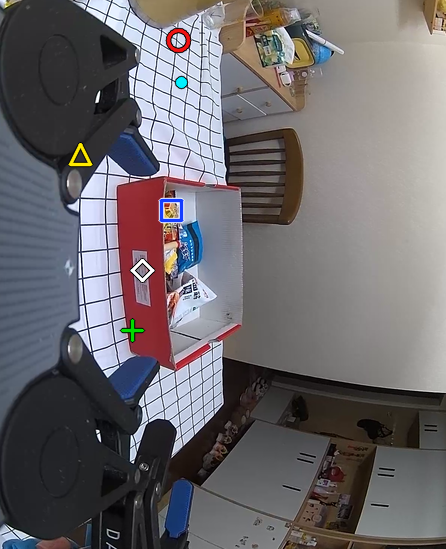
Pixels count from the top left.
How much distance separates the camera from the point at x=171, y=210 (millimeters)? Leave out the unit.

438

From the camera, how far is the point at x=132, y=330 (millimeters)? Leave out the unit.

436

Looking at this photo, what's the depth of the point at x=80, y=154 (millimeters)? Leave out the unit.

59

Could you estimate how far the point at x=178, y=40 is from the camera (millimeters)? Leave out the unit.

444

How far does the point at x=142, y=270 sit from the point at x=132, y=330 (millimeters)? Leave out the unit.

114

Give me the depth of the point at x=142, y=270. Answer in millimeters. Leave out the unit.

389

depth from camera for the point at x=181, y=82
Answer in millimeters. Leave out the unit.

478

